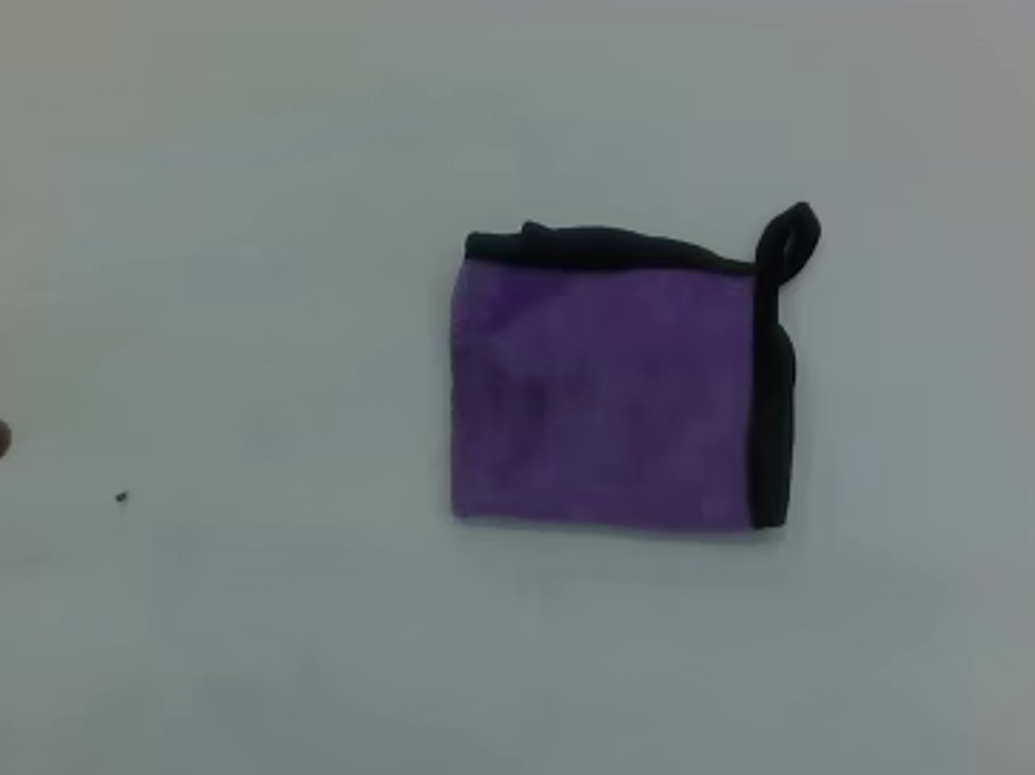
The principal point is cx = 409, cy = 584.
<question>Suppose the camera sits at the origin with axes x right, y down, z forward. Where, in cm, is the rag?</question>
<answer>(7.1, -6.3, 58.6)</answer>
